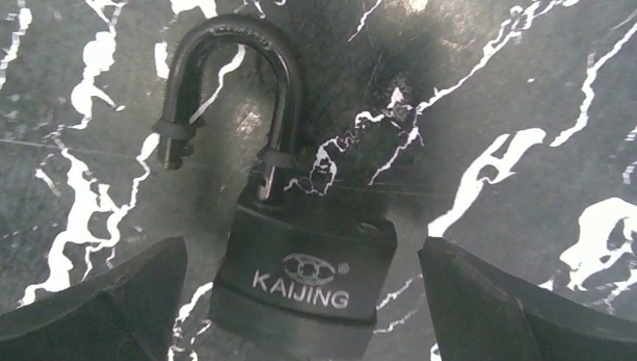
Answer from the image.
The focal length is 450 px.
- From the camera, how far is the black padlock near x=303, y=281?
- around 14.1 centimetres
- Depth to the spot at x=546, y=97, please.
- around 14.2 centimetres
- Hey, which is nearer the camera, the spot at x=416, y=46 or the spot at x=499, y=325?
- the spot at x=499, y=325
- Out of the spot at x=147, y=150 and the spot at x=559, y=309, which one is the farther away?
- the spot at x=147, y=150
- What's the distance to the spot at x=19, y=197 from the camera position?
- around 16.0 centimetres
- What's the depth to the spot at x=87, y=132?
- around 14.9 centimetres
